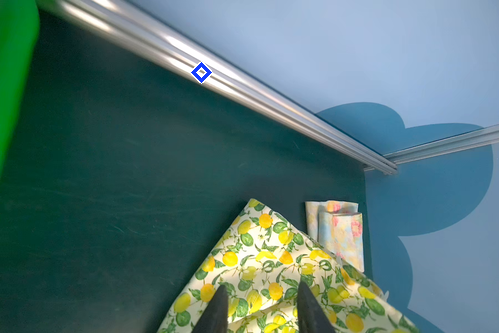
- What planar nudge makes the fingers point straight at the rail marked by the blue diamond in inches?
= left by 3.5, up by 3.4
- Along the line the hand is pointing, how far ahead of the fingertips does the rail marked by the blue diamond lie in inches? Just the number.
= 9.1
